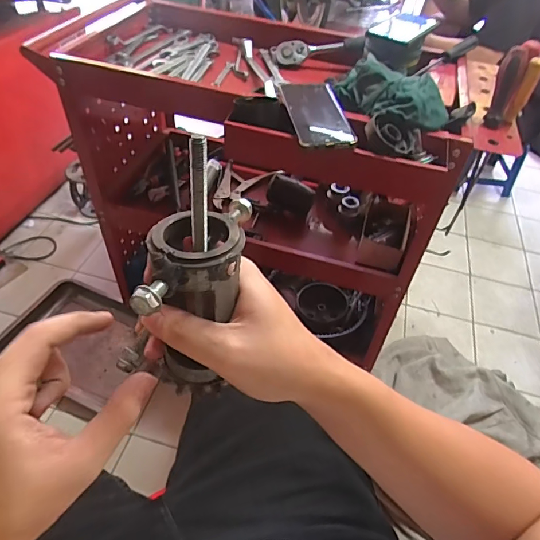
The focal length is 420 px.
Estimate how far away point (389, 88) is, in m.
0.575
